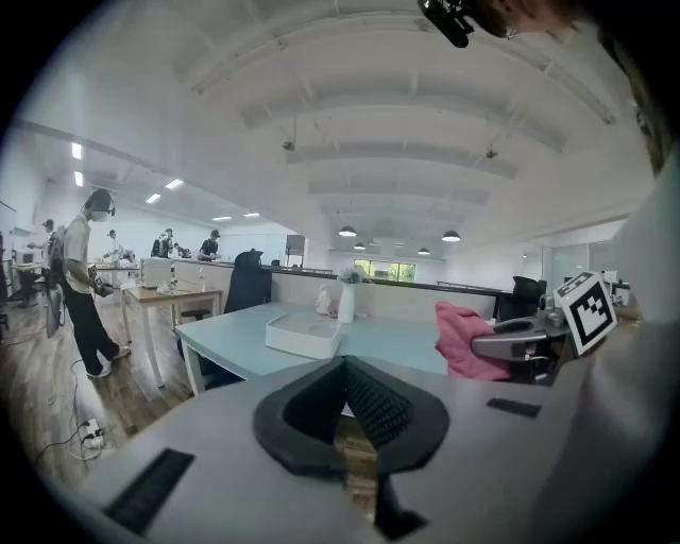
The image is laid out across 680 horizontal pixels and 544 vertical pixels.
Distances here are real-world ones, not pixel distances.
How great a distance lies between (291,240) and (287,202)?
6.206 feet

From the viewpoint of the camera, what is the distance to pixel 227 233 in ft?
16.892

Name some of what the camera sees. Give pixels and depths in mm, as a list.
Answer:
- box (305,333): 518 mm

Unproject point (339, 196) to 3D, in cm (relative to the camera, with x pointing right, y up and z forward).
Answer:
(-6.6, 240.0, 466.2)

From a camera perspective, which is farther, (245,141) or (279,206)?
(279,206)

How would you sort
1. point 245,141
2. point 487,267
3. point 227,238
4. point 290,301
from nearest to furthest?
point 290,301
point 245,141
point 487,267
point 227,238

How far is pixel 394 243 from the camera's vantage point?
20.222 ft

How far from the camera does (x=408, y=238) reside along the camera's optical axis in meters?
5.974

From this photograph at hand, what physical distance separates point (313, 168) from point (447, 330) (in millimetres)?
4549

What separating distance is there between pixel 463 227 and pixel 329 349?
19.350ft

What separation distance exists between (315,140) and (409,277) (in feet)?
17.252

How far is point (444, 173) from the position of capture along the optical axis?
3.050m

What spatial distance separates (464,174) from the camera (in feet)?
9.317

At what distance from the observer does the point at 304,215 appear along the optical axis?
193.60 inches

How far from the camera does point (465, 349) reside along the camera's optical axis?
0.183m

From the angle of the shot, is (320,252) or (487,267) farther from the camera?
(320,252)

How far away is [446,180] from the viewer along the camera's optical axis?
10.519 ft

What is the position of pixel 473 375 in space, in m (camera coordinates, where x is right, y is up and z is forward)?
(0.184, -0.143, 0.163)
